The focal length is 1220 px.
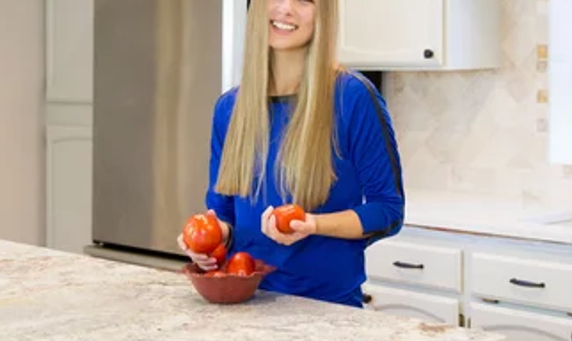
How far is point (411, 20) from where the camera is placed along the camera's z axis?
159 inches

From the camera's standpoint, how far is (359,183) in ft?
8.01

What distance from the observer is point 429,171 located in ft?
14.6

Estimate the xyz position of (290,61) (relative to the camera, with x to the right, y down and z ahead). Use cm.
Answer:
(1, -22, 243)

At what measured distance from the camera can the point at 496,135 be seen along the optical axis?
167 inches

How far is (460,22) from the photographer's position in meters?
3.99

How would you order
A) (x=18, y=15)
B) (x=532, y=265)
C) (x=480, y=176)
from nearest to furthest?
(x=532, y=265), (x=480, y=176), (x=18, y=15)

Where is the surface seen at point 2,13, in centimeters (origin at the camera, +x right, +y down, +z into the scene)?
(-122, -68, 520)

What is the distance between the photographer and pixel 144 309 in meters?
2.25

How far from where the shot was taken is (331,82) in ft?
7.88

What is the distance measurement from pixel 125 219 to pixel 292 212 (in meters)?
2.37

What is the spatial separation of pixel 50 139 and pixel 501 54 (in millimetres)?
2089

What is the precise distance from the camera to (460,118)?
4.35 metres

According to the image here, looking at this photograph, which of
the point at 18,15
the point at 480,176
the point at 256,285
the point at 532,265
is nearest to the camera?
the point at 256,285

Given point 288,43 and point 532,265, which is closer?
point 288,43

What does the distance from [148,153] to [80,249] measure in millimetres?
940

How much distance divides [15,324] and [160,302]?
306 mm

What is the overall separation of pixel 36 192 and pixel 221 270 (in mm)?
3184

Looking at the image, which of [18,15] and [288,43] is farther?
[18,15]

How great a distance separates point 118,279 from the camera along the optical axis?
257 centimetres

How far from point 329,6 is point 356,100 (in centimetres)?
20

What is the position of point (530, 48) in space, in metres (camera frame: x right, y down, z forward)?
(0.83, -0.41, 4.12)

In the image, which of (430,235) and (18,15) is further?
(18,15)
